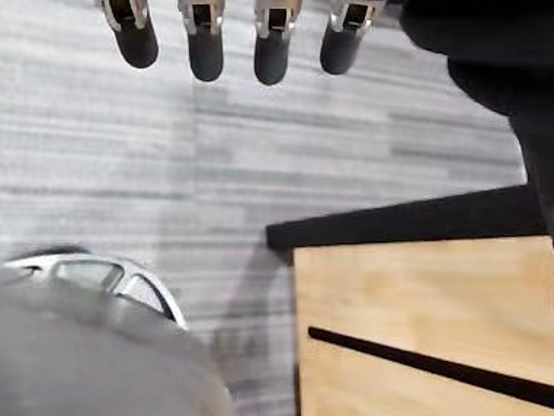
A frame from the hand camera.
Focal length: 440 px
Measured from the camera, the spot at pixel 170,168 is 63.7 centimetres away.
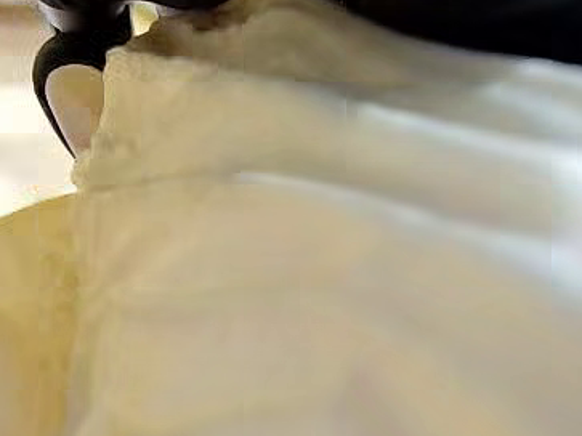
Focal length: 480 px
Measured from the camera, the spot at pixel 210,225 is 7.8 centimetres away.
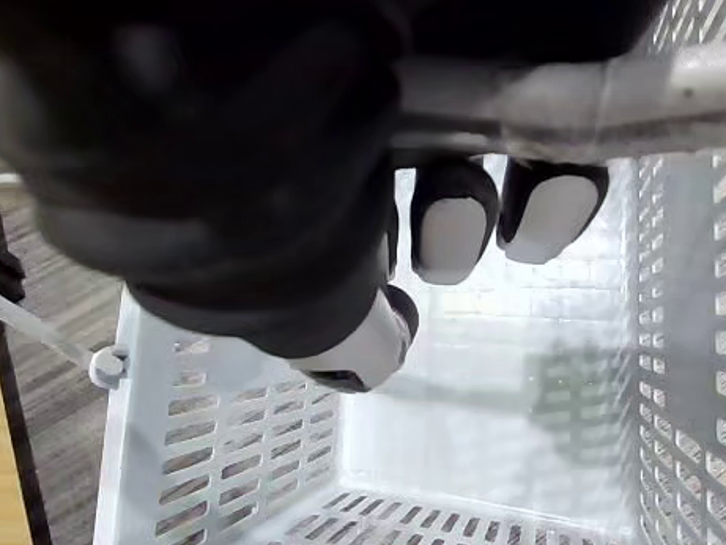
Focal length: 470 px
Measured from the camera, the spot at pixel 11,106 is 4.7 centimetres away.
